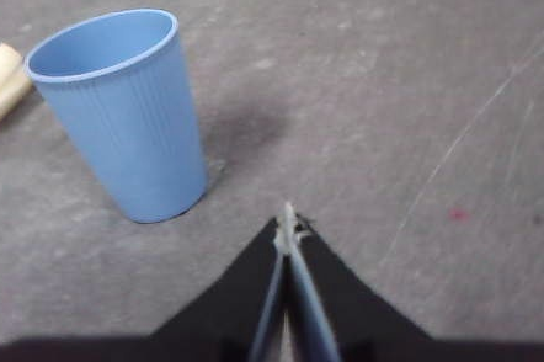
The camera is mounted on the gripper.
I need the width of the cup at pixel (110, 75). About 6.6 cm
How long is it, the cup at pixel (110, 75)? About 12.3 cm
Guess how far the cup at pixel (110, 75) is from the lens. About 26.3 cm
